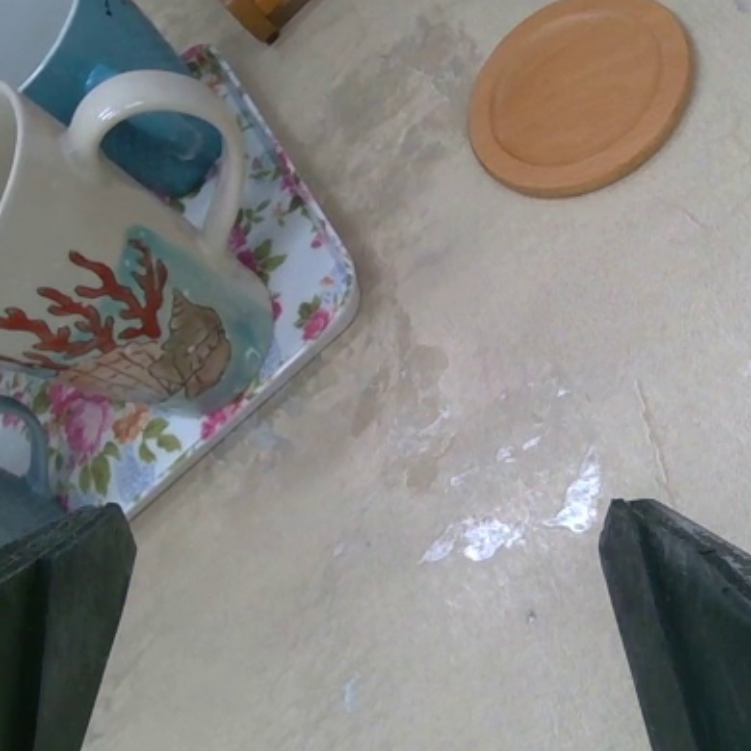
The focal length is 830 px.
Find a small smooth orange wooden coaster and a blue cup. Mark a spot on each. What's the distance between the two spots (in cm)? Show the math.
Small smooth orange wooden coaster: at (584, 81), depth ≈ 32.0 cm
Blue cup: at (68, 33), depth ≈ 32.9 cm
Offset across the image ≈ 20.6 cm
Depth offset = 32.9 − 32.0 = 0.9 cm
Total distance = √(offset across the image² + depth offset²) = √(20.6² + 0.9²) = 20.6 cm
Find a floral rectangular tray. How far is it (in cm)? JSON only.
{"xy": [126, 447], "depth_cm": 38.8}
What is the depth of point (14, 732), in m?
0.11
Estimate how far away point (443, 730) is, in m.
0.28
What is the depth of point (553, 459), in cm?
28.5
